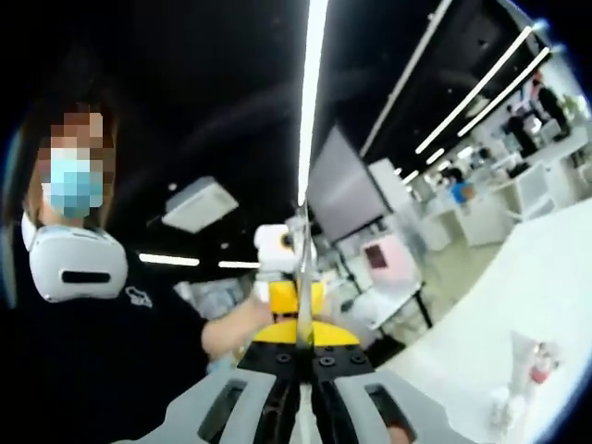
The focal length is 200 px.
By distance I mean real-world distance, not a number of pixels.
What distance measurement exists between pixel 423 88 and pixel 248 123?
3.071 metres

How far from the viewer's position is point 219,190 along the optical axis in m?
2.326

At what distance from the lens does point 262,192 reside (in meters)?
3.616

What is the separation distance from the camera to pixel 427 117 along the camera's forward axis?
3.297m

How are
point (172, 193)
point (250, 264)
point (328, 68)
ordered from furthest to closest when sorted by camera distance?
point (250, 264)
point (172, 193)
point (328, 68)

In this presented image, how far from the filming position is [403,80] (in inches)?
75.61

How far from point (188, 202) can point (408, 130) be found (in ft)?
15.034

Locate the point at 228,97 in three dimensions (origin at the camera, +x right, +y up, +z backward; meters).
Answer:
(-0.842, 1.423, -1.589)

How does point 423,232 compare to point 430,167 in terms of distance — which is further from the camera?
point 430,167

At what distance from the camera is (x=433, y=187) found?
4.100 m

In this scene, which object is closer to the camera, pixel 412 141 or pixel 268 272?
pixel 268 272

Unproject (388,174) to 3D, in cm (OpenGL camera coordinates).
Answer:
(196.3, 140.8, -434.1)

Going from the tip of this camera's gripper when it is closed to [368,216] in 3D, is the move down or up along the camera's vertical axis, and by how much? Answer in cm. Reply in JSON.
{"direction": "up", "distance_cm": 10.8}

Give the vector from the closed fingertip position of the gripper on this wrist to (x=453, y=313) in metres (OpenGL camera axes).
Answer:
(0.501, -0.228, -0.381)

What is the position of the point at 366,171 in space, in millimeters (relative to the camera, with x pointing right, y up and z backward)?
(176, 182, -552)

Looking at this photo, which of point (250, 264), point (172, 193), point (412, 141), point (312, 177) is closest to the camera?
point (312, 177)

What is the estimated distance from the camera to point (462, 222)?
7.178ft

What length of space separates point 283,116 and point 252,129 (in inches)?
17.27

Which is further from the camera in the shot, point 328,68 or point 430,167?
point 430,167

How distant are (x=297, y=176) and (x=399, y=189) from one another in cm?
237.2

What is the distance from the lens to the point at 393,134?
3694mm

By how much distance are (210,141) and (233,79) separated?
2.686 ft

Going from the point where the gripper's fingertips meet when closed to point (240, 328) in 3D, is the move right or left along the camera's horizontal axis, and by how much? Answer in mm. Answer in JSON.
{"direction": "left", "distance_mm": 141}

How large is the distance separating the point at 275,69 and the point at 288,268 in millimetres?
2200

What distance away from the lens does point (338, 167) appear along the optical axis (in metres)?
0.702

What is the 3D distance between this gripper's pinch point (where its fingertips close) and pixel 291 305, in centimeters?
3.7

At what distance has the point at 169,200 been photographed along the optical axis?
7.102 feet
